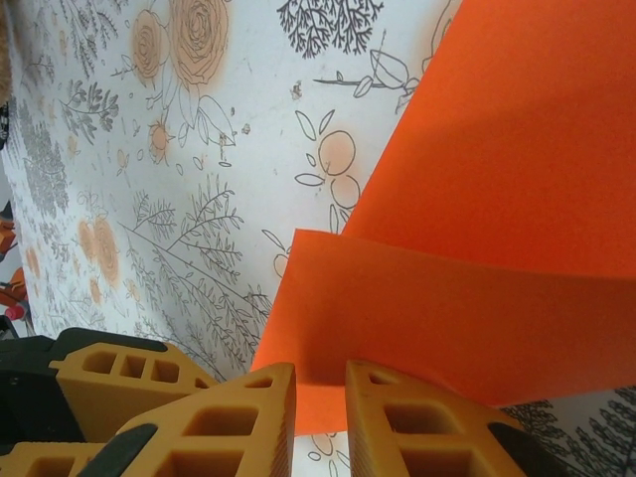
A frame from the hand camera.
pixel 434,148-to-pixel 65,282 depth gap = 287 millimetres
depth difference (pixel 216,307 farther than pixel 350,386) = 78 millimetres
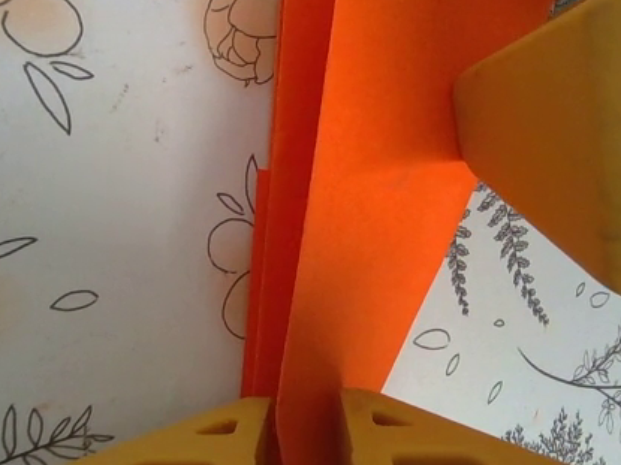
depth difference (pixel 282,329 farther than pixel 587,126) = 28 millimetres
